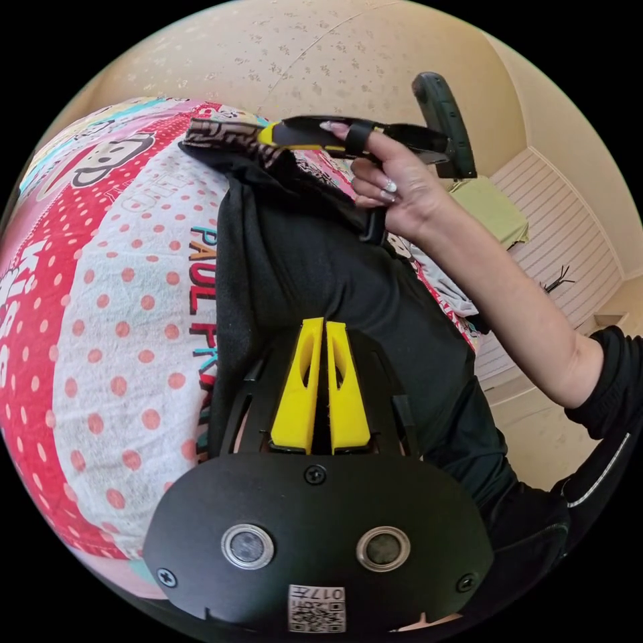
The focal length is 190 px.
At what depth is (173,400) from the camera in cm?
6.1

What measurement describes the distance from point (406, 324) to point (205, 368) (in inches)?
8.16

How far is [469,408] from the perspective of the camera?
385 millimetres

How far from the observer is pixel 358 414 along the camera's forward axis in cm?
7.0

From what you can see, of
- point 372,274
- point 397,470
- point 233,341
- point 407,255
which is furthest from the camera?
point 407,255

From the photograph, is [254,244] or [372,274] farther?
[372,274]

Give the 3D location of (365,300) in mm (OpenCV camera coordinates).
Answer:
(45, -29, 197)

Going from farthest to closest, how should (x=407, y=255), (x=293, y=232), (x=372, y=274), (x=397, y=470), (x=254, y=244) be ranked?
(x=407, y=255), (x=372, y=274), (x=293, y=232), (x=254, y=244), (x=397, y=470)

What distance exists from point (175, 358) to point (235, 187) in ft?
0.58

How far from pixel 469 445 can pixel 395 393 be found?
476 mm

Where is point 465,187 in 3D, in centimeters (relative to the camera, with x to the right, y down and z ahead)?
(155.3, -152.3, 135.0)

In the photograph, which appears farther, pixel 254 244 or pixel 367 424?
pixel 254 244

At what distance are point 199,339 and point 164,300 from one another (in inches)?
1.15

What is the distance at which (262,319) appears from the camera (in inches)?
4.58

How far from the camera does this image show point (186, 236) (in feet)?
0.33

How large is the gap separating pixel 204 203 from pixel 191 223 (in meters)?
0.04

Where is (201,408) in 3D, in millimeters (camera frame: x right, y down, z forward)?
(-53, 35, 68)

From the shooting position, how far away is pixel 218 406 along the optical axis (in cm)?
7.3

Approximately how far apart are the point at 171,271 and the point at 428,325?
0.28 metres

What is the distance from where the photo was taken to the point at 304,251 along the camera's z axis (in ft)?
0.58

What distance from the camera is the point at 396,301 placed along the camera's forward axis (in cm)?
22.5

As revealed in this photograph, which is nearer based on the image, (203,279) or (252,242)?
(203,279)

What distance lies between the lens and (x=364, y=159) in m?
0.15
